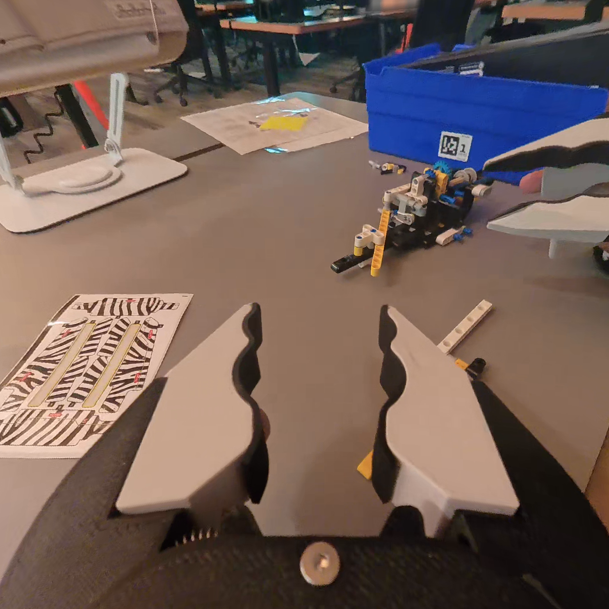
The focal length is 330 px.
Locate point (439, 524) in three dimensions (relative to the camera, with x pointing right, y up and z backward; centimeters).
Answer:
(2.7, -4.4, -6.0)

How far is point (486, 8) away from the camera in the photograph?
349.9 cm

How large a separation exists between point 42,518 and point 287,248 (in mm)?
297

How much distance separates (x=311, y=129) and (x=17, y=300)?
506 mm

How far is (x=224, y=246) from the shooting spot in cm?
35.0

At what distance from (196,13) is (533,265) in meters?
4.457

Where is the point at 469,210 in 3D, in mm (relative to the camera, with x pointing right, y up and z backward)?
(186, 103, -370)

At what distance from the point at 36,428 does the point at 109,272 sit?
6.42 inches

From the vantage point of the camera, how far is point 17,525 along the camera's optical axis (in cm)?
16.5

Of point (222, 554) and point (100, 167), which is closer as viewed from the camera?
point (222, 554)

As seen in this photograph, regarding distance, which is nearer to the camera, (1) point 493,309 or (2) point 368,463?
(2) point 368,463

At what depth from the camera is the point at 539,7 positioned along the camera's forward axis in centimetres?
125.2

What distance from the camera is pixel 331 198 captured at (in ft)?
1.360

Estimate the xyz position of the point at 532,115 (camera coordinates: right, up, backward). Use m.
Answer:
(0.246, 0.201, -0.360)

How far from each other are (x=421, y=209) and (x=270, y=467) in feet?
0.839

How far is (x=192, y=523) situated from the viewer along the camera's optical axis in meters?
0.060

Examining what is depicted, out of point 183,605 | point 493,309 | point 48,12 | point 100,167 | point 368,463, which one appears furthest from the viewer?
point 100,167

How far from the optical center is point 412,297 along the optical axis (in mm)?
270

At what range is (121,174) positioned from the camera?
1.627 feet

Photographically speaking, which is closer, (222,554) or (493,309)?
(222,554)

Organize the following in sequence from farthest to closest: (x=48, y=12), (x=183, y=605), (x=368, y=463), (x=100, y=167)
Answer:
(x=100, y=167) > (x=48, y=12) > (x=368, y=463) > (x=183, y=605)

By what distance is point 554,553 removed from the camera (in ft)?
0.159

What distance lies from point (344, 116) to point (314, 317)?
1.793 ft
